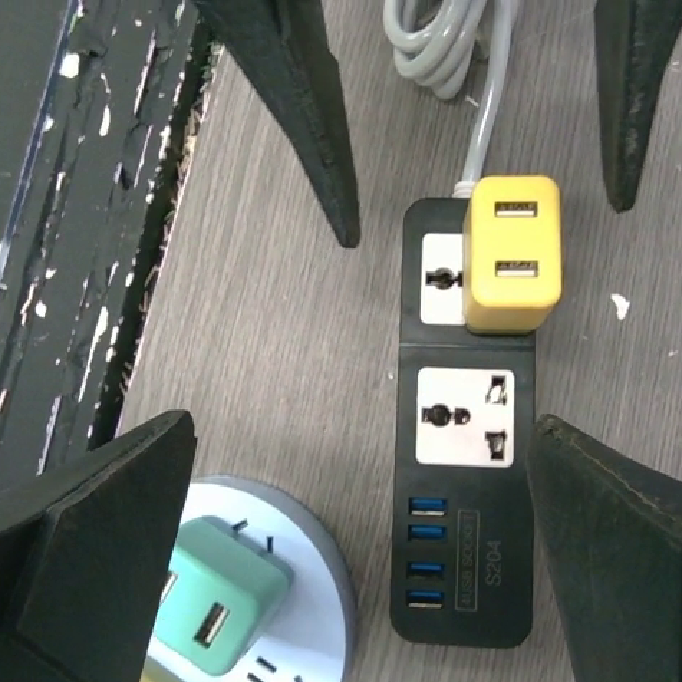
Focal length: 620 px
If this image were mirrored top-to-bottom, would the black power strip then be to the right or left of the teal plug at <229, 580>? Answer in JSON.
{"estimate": "right"}

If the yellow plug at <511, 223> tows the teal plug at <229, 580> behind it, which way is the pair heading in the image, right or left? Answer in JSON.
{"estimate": "right"}

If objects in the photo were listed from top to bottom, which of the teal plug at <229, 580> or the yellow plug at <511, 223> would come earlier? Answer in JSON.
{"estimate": "the yellow plug"}

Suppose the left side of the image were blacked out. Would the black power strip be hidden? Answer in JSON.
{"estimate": "no"}

